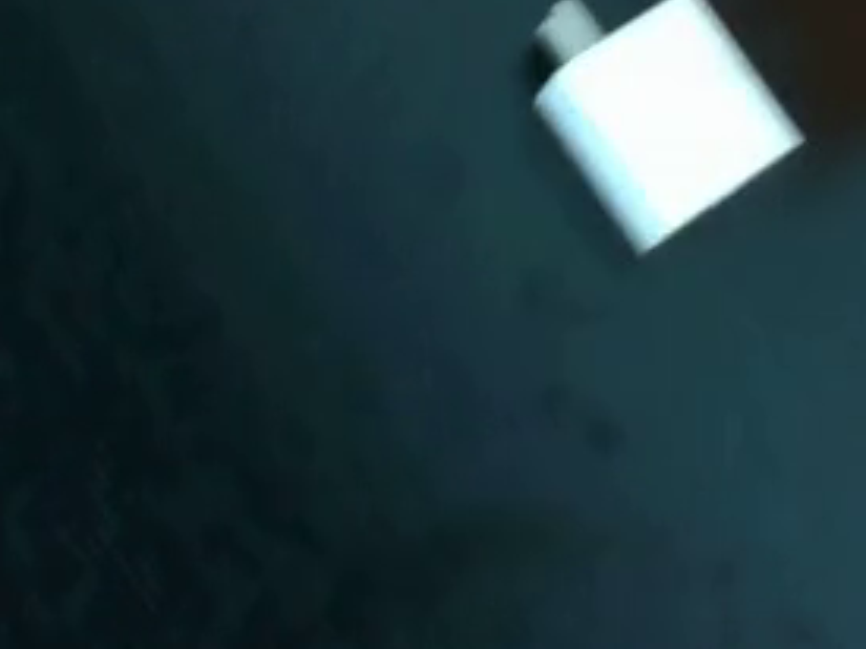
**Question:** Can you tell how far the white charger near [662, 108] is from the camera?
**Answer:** Approximately 49.8cm

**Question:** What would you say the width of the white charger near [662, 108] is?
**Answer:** Approximately 5.3cm

